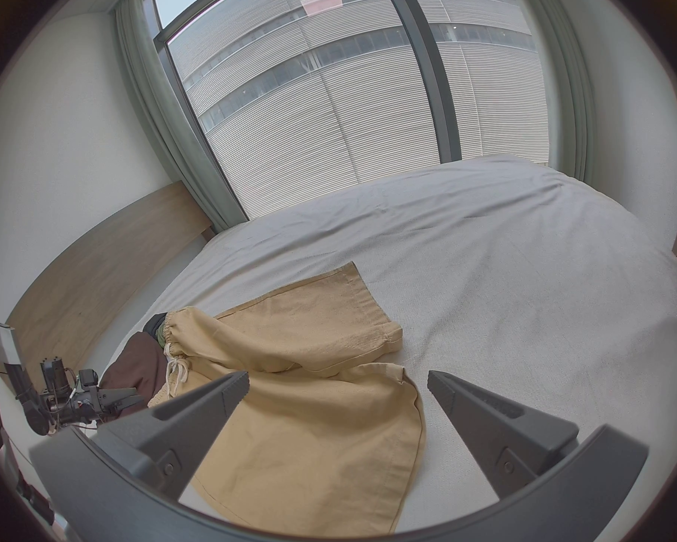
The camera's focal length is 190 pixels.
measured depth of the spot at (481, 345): 18.8 centimetres.
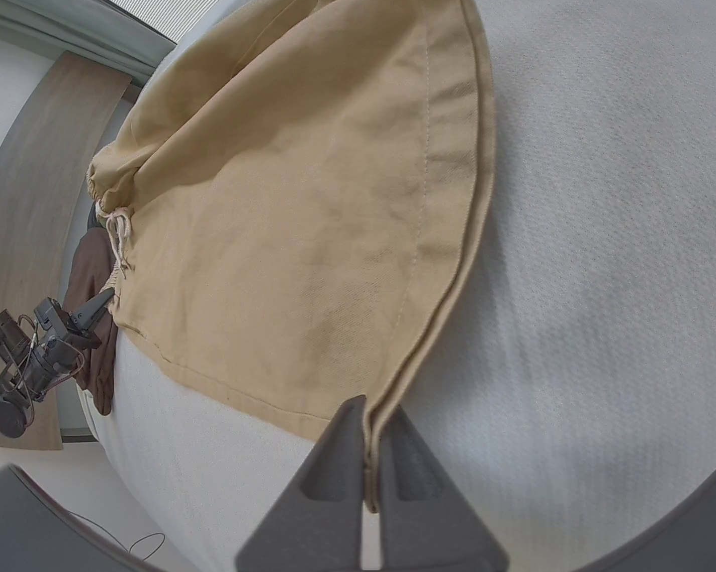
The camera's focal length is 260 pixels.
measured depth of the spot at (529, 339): 6.7 centimetres.
